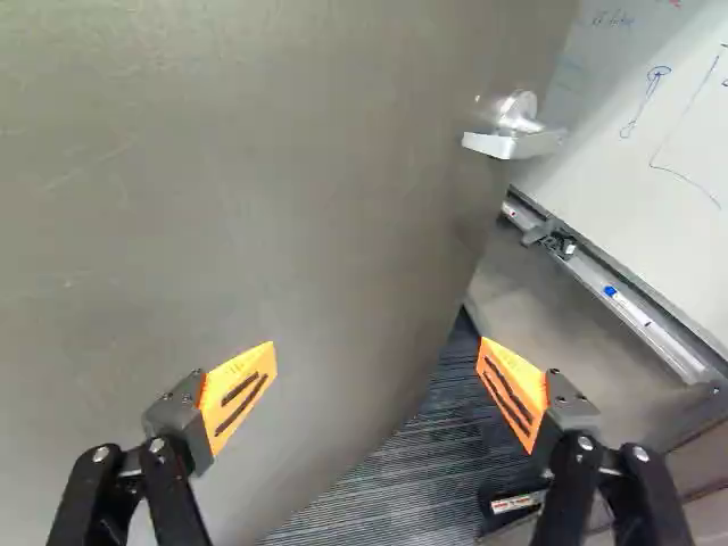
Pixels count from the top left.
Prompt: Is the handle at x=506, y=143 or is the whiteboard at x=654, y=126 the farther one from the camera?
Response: The whiteboard.

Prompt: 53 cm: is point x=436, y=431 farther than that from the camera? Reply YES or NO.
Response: YES.

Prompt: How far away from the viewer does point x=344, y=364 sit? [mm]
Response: Around 482 mm.

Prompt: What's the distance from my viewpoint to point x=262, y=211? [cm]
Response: Around 24.1 cm.

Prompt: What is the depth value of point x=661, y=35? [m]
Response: Around 0.522 m.

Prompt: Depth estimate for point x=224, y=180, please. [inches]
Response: Around 8.3 in.

